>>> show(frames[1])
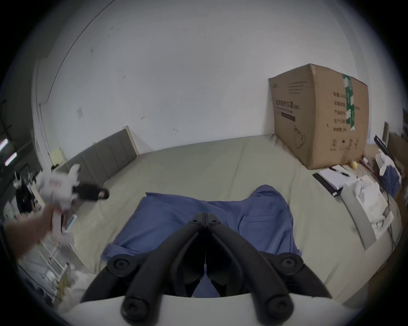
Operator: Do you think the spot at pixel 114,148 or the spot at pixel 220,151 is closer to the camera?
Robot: The spot at pixel 220,151
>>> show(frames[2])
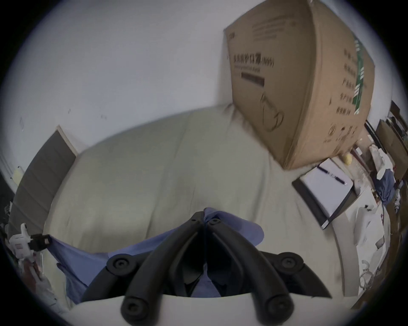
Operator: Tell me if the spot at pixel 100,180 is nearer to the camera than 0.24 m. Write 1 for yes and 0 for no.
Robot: 0
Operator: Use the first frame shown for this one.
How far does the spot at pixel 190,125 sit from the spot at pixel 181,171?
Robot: 0.548 m
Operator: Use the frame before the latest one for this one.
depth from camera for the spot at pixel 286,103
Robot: 0.602 m
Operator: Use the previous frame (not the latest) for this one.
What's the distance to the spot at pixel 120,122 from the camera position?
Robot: 1.181 m
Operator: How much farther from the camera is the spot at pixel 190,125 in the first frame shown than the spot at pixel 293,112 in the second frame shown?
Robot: 0.859 m
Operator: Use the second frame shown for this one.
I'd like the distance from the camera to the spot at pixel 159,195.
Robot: 0.335 m
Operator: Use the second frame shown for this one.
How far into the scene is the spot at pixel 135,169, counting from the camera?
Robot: 0.436 m
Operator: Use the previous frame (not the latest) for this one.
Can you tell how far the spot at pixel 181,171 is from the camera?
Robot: 0.718 m
